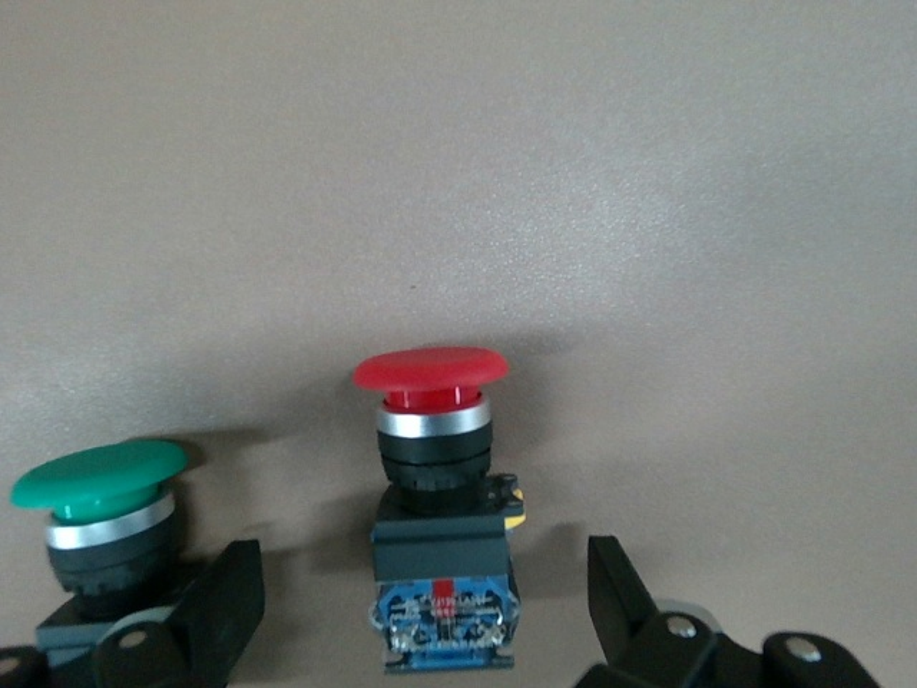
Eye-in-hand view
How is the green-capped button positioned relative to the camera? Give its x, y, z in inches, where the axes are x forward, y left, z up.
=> (5.4, 3.6, -1.4)
